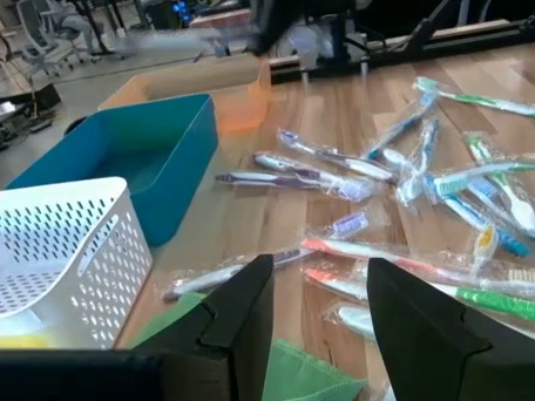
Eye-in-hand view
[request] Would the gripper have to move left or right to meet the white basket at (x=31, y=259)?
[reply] left
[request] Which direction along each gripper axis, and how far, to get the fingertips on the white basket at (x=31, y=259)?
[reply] left 270 millimeters, down 117 millimeters, forward 244 millimeters
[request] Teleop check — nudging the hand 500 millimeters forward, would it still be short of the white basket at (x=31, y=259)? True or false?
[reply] false
